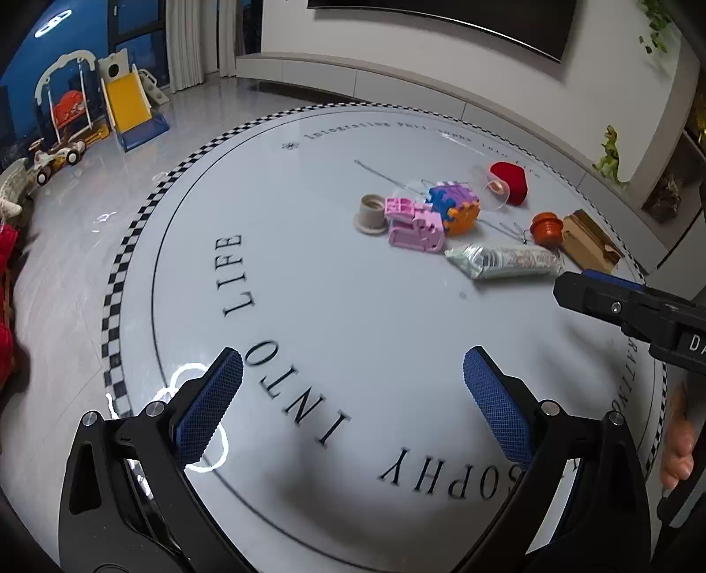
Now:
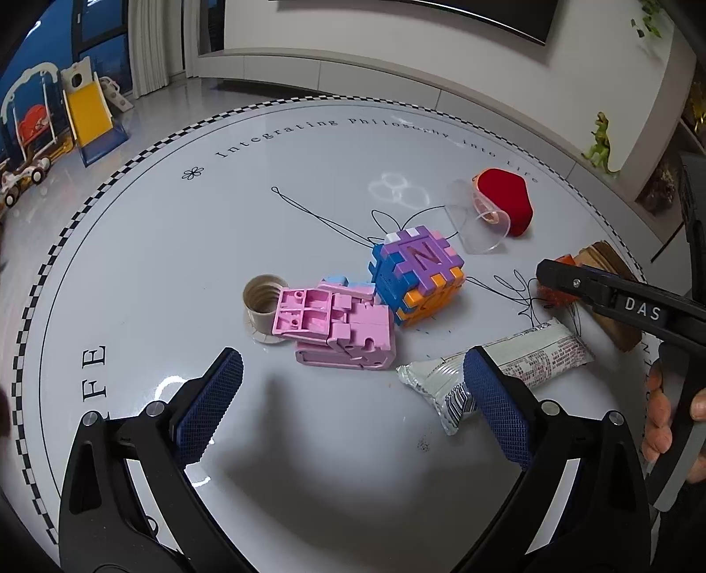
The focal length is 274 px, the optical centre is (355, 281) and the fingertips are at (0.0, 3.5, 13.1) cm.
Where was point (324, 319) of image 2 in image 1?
[411, 210]
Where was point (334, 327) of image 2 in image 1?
[416, 214]
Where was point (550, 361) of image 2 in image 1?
[535, 257]
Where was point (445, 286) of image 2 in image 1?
[470, 208]
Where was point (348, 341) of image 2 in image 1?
[422, 222]
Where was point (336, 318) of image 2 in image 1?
[416, 211]
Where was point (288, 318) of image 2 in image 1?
[392, 208]
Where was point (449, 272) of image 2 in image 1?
[472, 202]
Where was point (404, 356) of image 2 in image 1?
[448, 247]
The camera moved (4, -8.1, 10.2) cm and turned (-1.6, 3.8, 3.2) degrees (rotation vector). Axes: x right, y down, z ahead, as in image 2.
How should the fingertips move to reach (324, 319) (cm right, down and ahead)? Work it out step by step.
Same point in image 1: (411, 210)
Lens distortion: small
Without the rotation = (411, 210) rotated by (1.6, -3.8, -3.2) degrees = (388, 200)
Parallax in y = 200 - 319 = -119 px
Pixels from centre = 200 - 281 = -81 px
Depth = (focal length * move down - pixels from centre * move ahead) / parallax = (274 * (-8.1) - (-81) * 10.2) / (-119) = (-2219.4 - (-826.2)) / (-119) = -1393.2 / (-119) = 11.7 cm
Right of the camera = (x - centre x) * depth / focal length = (324 - 355) * 11.7 / 274 = -1.3 cm
Down from the camera = (y - centre y) * depth / focal length = (319 - 281) * 11.7 / 274 = 1.6 cm
From the fingertips = (right, down, depth) - fingertips = (-1.3, 1.6, 11.7) - (0.0, 3.5, 13.1) = (-1.3, -1.9, -1.4) cm
Between the fingers? no
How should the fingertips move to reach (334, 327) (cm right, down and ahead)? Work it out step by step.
Same point in image 1: (416, 214)
Lens distortion: small
Without the rotation = (416, 214) rotated by (1.6, -3.8, -3.2) degrees = (394, 204)
Parallax in y = 204 - 327 = -123 px
Pixels from centre = 204 - 281 = -77 px
Depth = (focal length * move down - pixels from centre * move ahead) / parallax = (274 * (-8.1) - (-77) * 10.2) / (-123) = (-2219.4 - (-785.4)) / (-123) = -1434 / (-123) = 11.7 cm
Right of the camera = (x - centre x) * depth / focal length = (334 - 355) * 11.7 / 274 = -0.9 cm
Down from the camera = (y - centre y) * depth / focal length = (327 - 281) * 11.7 / 274 = 2.0 cm
From the fingertips = (right, down, depth) - fingertips = (-0.9, 2.0, 11.7) - (0.0, 3.5, 13.1) = (-0.9, -1.5, -1.4) cm
Between the fingers? no
